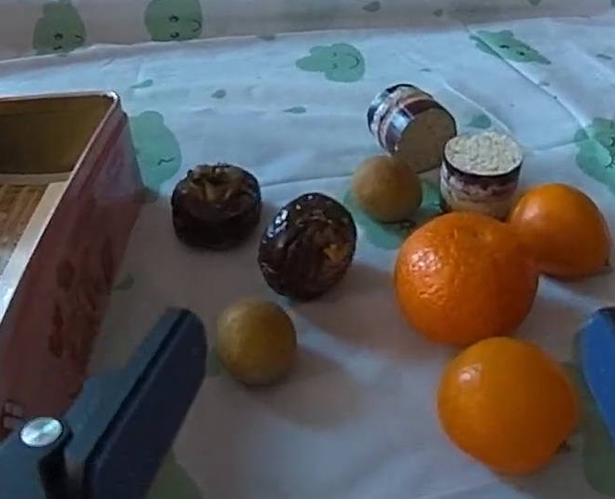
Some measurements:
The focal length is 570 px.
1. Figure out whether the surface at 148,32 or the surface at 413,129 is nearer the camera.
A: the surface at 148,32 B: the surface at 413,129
B
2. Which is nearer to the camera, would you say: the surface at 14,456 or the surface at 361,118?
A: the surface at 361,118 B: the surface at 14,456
B
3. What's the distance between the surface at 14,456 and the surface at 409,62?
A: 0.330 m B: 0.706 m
A
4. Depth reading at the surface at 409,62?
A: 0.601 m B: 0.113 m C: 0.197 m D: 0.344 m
D
